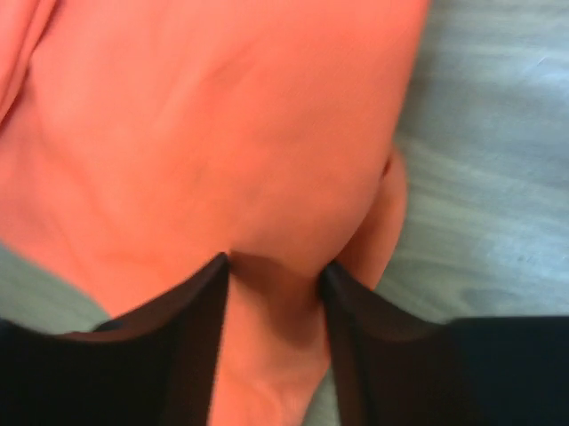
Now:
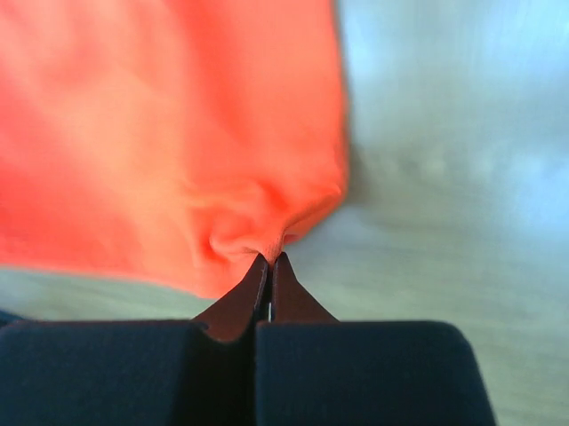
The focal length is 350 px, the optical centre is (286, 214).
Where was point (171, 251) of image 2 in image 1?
hidden
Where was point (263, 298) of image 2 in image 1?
on the gripper
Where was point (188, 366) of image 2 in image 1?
on the gripper
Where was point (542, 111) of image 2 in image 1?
out of view
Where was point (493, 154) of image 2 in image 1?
out of view
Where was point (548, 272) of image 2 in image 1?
out of view
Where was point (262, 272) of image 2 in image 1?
on the gripper
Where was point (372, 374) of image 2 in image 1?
on the gripper
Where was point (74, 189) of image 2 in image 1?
[89, 203]
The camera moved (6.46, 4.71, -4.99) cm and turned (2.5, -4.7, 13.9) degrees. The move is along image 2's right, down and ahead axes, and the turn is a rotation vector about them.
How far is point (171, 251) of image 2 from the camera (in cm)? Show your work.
In image 1: hidden, so can't triangulate
Depth: about 24.4 cm
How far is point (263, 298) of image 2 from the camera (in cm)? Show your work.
In image 1: it moves with the camera, so can't triangulate
Depth: about 9.9 cm
